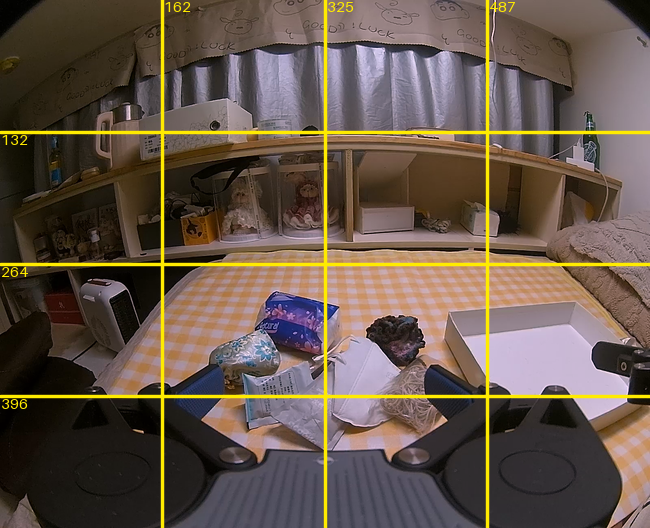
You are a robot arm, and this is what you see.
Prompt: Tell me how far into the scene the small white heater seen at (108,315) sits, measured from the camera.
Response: 691 millimeters.

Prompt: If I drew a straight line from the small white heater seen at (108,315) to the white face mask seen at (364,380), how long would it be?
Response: 729 millimeters.

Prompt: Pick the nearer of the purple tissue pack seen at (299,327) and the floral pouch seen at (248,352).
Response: The floral pouch.

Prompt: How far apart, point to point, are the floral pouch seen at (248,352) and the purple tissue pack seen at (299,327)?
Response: 93 millimeters.

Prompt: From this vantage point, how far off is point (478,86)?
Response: 832 millimeters.

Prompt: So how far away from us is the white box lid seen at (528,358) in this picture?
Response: 409 millimeters.

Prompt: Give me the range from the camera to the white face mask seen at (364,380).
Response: 372 millimeters.

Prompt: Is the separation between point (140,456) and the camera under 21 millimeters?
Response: No.

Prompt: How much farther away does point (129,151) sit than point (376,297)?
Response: 103 millimeters.

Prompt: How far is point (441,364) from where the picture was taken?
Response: 429 millimeters.

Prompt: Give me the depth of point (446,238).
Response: 815 millimeters.

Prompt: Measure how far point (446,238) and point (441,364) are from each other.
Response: 499 millimeters.

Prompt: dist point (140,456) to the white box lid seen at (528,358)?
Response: 524 millimeters.

